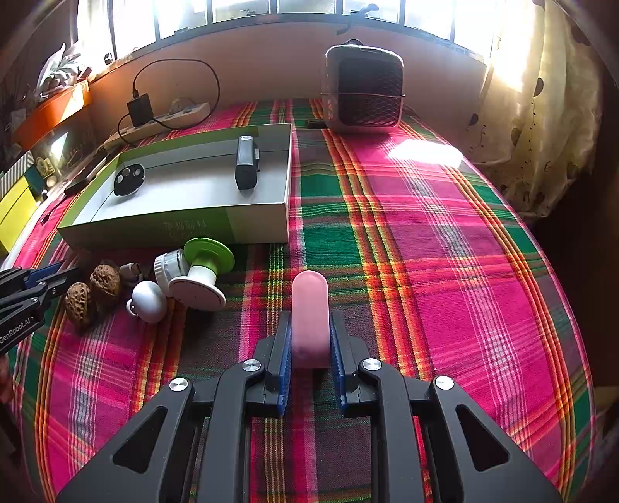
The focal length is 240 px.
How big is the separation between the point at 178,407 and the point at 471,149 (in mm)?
756

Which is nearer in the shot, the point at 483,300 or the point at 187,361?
the point at 187,361

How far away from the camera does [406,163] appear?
0.819ft

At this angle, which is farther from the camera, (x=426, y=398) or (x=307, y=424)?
(x=307, y=424)

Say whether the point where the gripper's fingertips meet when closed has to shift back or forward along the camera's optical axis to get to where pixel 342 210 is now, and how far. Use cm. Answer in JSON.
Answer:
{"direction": "forward", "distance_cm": 5.9}

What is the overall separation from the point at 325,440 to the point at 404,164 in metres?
0.272

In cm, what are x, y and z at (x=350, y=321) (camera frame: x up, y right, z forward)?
(-3.5, 2.4, 13.0)

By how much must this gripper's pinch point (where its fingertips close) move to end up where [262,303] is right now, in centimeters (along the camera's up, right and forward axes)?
(1.0, -2.8, 0.8)

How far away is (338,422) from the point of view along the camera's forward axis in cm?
9.5

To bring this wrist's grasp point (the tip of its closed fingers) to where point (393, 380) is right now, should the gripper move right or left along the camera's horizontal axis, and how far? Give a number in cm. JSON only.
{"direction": "right", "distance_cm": 2.8}

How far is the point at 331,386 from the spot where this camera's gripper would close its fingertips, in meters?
0.036

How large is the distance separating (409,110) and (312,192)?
43.3 cm

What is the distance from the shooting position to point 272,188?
206 millimetres

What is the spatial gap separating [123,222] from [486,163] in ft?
2.328

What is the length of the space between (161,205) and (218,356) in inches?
6.50

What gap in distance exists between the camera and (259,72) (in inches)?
15.59

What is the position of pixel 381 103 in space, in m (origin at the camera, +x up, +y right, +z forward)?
(0.208, 0.099, 0.258)

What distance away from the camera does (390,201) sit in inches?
7.77

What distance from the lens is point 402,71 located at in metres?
0.225

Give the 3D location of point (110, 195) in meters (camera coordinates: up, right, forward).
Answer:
(0.082, -0.252, 0.218)

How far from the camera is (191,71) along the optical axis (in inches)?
14.39

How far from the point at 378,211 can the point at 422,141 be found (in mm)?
222

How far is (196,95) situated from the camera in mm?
414

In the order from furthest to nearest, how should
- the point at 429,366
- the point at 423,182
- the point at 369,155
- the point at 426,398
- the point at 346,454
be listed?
the point at 369,155 → the point at 423,182 → the point at 429,366 → the point at 346,454 → the point at 426,398

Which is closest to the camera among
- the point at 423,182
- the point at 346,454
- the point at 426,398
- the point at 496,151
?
the point at 426,398

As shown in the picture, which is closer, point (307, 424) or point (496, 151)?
point (307, 424)

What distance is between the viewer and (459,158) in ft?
0.916
